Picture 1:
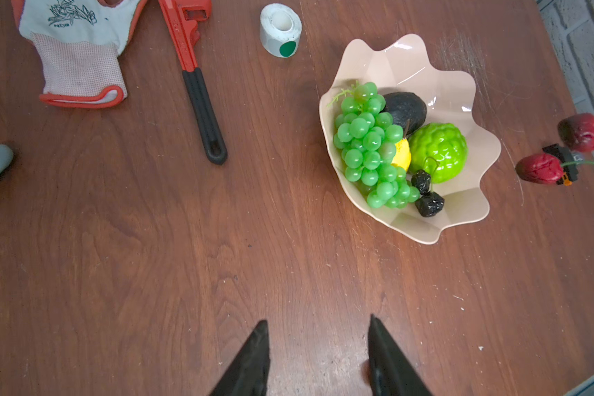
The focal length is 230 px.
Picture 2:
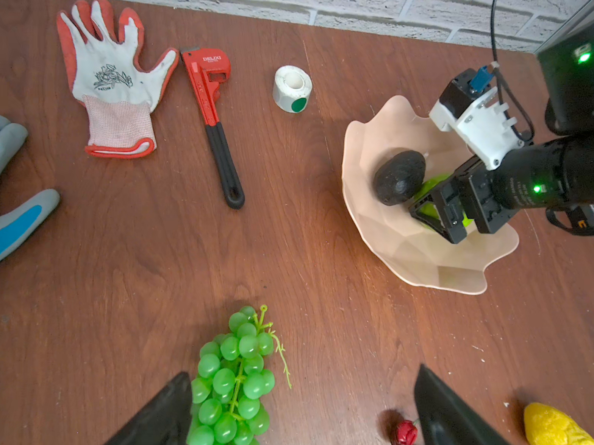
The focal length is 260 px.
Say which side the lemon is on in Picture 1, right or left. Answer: right
